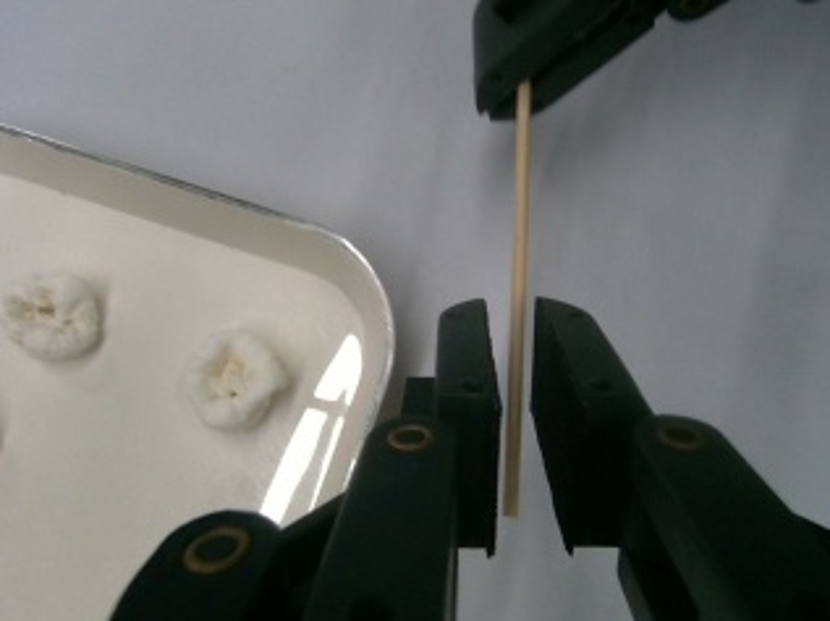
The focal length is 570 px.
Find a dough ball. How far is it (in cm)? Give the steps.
Location: (51, 307)
Edges: (51, 276), (51, 360)
Size in the image = 360 - 276 = 84 px
Physical size ≈ 2.1 cm
Depth = focal length × physical size / size in the image = 570 × 2.1 / 84 = 14.2 cm
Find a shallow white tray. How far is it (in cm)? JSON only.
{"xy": [24, 546], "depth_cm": 13.7}
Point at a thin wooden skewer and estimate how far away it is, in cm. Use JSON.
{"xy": [524, 85], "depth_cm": 12.5}
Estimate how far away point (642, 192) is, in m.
0.156
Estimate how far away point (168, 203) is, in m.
0.144
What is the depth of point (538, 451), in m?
0.139
